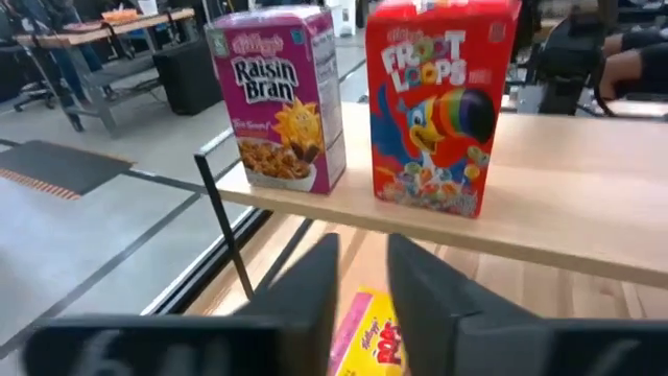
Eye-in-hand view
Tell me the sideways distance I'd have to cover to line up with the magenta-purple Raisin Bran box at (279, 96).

left by 0.05 meters

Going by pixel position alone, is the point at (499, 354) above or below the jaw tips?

below

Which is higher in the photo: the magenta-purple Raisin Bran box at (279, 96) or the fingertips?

the magenta-purple Raisin Bran box at (279, 96)

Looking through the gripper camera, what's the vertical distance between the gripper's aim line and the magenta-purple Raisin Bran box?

up by 0.04 meters

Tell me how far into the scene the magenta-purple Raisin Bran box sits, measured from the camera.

0.22 meters

